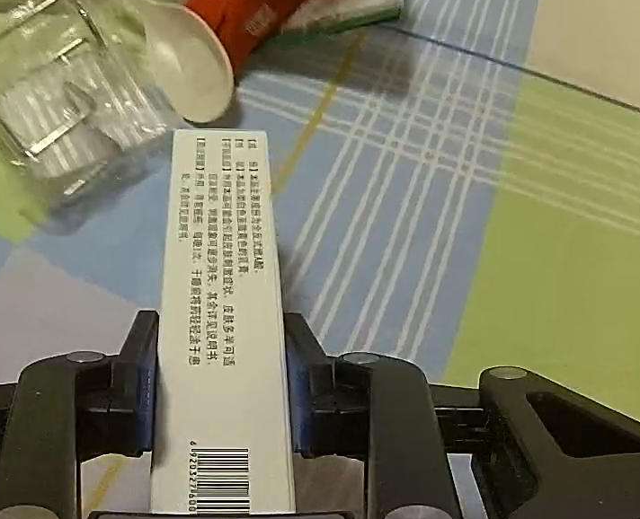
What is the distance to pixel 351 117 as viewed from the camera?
0.27 metres

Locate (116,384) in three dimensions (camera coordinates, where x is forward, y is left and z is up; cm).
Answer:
(9.9, 3.0, -2.0)

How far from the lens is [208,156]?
157 mm

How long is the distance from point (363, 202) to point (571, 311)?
0.277ft

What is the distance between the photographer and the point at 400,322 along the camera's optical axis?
21.7cm

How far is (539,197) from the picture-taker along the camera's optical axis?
0.823 feet

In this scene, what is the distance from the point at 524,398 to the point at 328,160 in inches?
6.90

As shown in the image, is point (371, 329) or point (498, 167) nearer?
point (371, 329)

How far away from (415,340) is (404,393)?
12.5 centimetres

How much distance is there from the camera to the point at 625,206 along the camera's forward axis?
25.2 cm

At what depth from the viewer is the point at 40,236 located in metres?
0.22

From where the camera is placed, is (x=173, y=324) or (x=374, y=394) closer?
(x=374, y=394)

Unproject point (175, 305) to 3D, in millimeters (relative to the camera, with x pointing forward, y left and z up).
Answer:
(128, 28, -9)

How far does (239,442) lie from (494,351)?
0.408 ft

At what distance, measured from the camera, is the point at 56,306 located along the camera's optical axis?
0.677 ft

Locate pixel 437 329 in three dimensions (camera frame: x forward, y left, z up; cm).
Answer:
(21.7, -3.8, -2.3)

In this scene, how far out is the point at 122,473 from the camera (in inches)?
7.07

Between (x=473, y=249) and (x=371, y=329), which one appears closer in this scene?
(x=371, y=329)

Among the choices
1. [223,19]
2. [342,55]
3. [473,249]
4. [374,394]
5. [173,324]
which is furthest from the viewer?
[342,55]

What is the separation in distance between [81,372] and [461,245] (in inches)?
6.56

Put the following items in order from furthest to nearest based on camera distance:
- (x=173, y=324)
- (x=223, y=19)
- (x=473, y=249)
(x=223, y=19) > (x=473, y=249) > (x=173, y=324)

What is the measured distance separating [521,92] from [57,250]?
20.3cm

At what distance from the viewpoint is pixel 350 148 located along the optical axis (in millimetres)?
256
